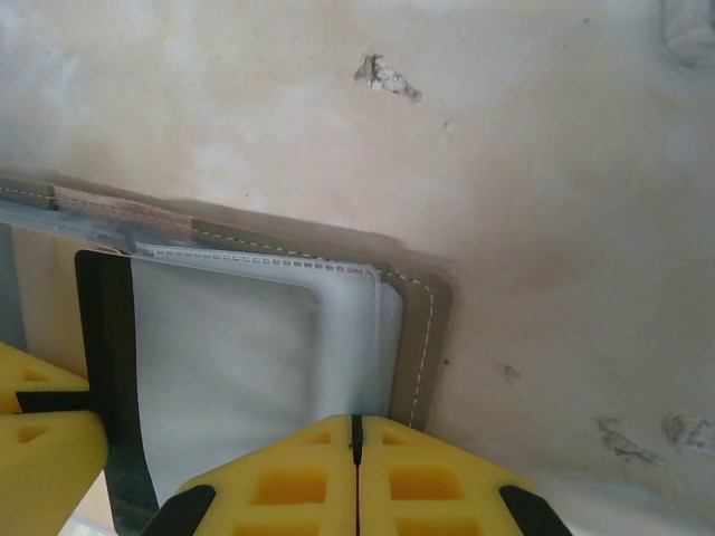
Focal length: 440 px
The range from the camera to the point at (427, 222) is 8.1 centimeters.
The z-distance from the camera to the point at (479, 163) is 7.5 centimeters.
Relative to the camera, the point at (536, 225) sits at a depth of 7.4 centimeters.
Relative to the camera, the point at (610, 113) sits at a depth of 6.6 centimeters.
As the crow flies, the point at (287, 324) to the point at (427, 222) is 3.6 centimeters.
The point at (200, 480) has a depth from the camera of 6.7 centimeters.
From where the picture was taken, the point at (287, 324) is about 9.3 centimeters away.
